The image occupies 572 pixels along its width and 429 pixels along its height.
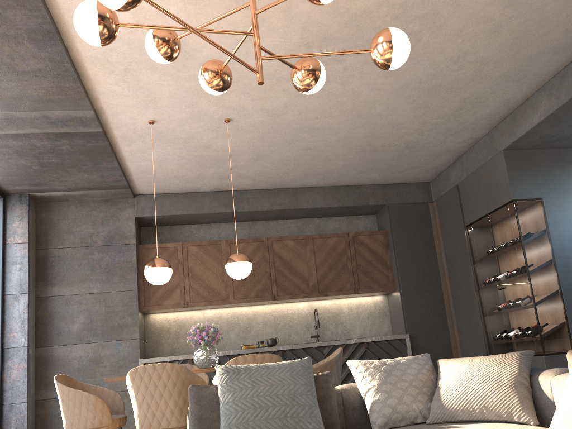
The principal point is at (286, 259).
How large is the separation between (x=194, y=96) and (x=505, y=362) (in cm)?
321

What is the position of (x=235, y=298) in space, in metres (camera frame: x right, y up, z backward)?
(-0.66, -0.50, -6.43)

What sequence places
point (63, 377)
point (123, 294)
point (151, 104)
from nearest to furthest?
point (63, 377) < point (151, 104) < point (123, 294)

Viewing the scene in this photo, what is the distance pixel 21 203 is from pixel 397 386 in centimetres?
509

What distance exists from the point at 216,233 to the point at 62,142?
2.62m

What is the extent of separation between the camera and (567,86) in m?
4.33

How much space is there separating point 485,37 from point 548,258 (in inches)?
96.5

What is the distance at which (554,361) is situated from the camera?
4.89m

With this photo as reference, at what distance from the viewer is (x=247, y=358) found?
341 centimetres

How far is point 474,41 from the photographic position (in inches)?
151

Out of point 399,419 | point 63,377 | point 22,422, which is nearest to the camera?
point 399,419

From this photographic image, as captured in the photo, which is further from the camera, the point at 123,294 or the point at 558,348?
the point at 123,294

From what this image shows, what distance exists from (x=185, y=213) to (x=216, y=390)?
164 inches

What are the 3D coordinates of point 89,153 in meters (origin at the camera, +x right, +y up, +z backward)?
(-1.99, 1.07, -5.00)

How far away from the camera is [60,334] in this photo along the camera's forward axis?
232 inches

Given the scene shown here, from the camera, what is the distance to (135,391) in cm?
333

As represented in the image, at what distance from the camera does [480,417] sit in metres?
2.39

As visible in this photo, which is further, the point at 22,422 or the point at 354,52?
the point at 22,422

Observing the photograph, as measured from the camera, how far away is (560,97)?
4422 millimetres

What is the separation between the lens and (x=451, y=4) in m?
3.41

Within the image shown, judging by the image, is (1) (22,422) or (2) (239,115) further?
(1) (22,422)

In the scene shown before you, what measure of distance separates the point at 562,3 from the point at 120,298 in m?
5.29

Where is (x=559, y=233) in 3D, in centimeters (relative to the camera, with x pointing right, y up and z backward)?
(288, 28, -520)
